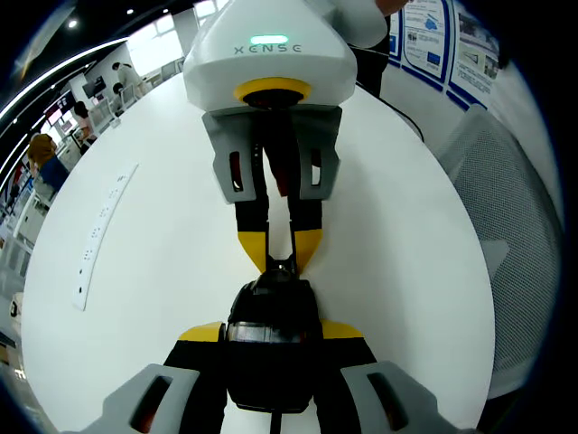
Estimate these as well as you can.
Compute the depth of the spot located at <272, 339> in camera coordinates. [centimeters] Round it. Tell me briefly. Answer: Roughly 7 cm from the viewpoint.
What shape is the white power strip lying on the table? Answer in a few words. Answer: Long, thin rectangle
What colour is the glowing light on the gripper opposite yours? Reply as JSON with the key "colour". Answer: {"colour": "green"}
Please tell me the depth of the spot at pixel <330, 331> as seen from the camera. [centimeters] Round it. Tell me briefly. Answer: 8 cm from the camera.
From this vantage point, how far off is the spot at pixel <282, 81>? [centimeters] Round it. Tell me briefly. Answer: About 6 cm.
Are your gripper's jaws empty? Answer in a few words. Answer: No, they're holding something.
